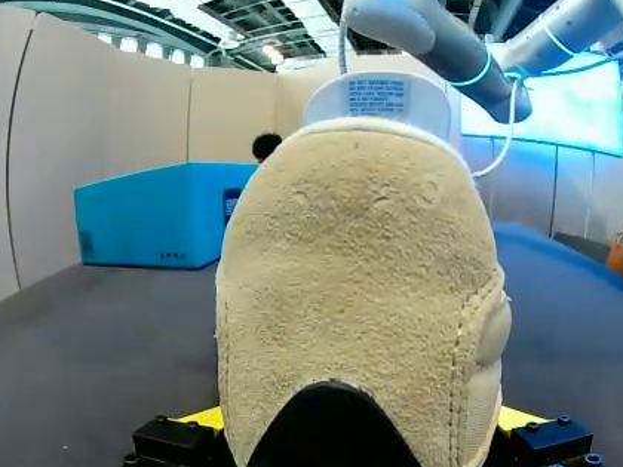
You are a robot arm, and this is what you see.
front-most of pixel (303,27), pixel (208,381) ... Pixel (208,381)
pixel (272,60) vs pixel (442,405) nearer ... Pixel (442,405)
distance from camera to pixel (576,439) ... 4 centimeters
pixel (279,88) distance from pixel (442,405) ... 293 centimeters
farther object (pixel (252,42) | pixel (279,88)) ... Pixel (252,42)
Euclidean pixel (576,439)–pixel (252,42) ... 571 centimeters
